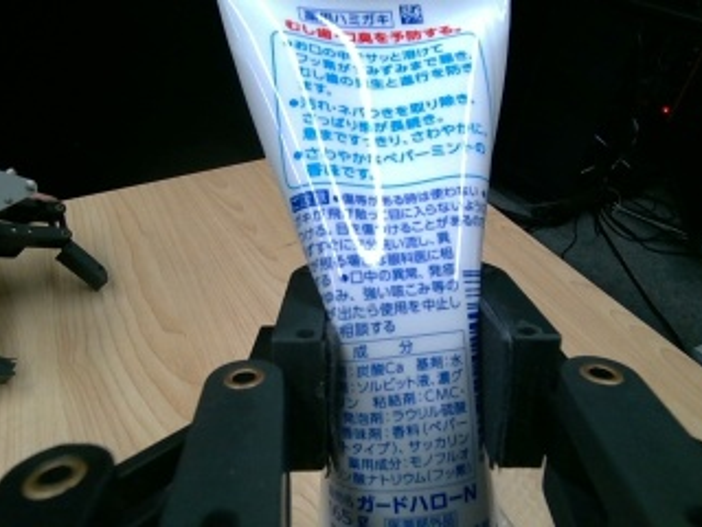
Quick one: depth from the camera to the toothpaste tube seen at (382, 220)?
Approximately 8.3 centimeters
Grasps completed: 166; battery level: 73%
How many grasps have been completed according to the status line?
A total of 166 grasps have been completed.
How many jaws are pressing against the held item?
Two jaws
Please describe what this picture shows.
A black two-jawed gripper holds a white tube printed with blue and red Japanese text above a light wooden table, with part of another dark mechanical device at the left and cables in the dark background.
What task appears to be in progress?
Gripping and holding an item
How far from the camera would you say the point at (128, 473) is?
Approximately 6.2 centimeters
